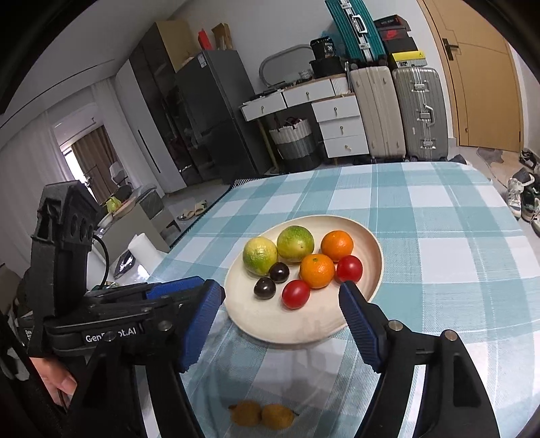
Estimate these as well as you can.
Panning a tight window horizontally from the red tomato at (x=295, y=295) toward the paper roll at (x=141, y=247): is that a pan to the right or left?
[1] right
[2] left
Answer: 2
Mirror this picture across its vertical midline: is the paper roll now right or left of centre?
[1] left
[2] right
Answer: 2
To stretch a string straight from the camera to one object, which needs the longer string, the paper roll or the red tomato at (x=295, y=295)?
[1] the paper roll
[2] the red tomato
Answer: 1
